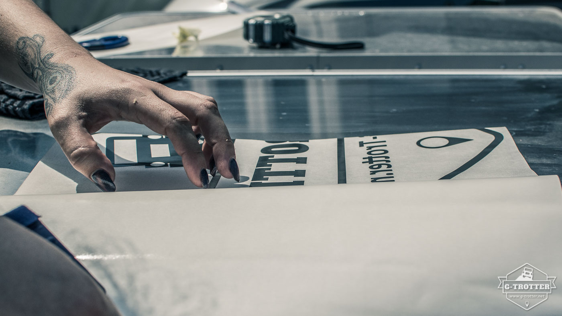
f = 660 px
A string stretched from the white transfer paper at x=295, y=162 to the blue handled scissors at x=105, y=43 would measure 55.2 centimetres.
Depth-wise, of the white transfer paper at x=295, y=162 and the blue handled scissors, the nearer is the white transfer paper.
